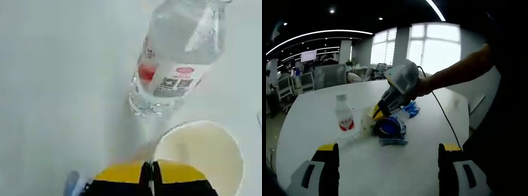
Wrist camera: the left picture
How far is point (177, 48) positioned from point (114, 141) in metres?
0.129

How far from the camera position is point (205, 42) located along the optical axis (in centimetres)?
14.1

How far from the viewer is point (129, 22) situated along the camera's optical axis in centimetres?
33.0

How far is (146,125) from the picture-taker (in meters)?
0.242

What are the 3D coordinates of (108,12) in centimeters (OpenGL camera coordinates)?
(-4.1, 14.9, -33.3)

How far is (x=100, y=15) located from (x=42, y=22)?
0.334 ft

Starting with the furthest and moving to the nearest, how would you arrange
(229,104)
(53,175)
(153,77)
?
(229,104)
(53,175)
(153,77)

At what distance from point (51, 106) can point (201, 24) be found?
0.187m

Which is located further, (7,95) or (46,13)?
(46,13)

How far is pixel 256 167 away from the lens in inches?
9.23

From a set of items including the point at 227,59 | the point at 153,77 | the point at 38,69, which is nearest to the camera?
the point at 153,77

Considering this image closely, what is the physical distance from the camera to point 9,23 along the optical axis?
0.279 metres

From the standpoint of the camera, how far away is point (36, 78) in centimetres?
24.4

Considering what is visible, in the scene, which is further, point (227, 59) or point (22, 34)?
point (227, 59)

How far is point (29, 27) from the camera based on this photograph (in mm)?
284

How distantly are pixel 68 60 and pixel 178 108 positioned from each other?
162 mm

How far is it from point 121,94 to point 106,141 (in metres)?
0.065

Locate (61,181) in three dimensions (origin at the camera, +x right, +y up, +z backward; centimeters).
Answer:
(-7.3, -8.8, -19.2)

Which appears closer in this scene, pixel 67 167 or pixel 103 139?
pixel 67 167

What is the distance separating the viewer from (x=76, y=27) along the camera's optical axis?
302mm

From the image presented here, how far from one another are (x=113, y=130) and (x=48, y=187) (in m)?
0.100

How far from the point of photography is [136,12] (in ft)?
1.145

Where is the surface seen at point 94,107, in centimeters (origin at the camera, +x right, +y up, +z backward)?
(-4.4, -1.2, -24.1)
